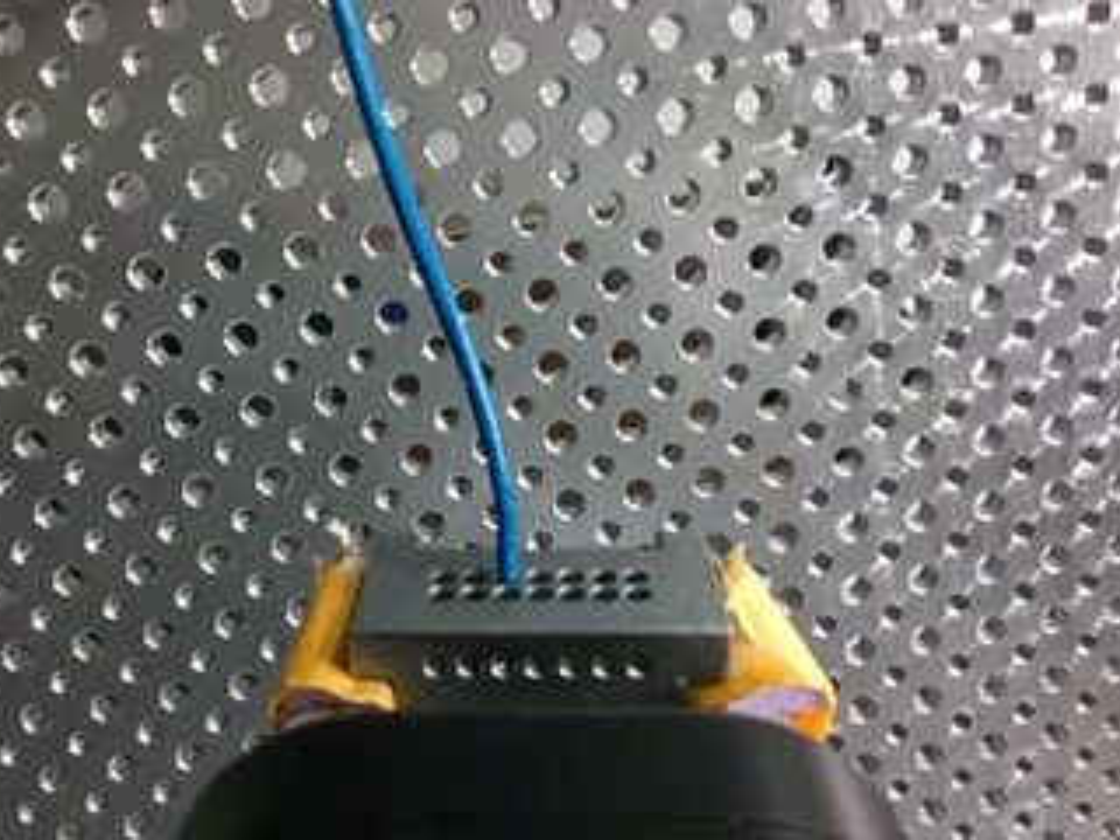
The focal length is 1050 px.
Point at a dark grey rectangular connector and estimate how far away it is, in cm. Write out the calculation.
Pixel: (603, 635)
Edge pixels: (355, 621), (729, 630)
Size in the image = √((729 − 355)² + (630 − 621)²) = 374 px
Actual size ≈ 4.3 cm
Distance = focal length × actual size ÷ size in the image = 1050 × 4.3 ÷ 374 = 12.1 cm
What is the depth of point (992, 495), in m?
0.310
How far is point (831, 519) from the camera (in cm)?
30.5
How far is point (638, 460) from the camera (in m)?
0.296
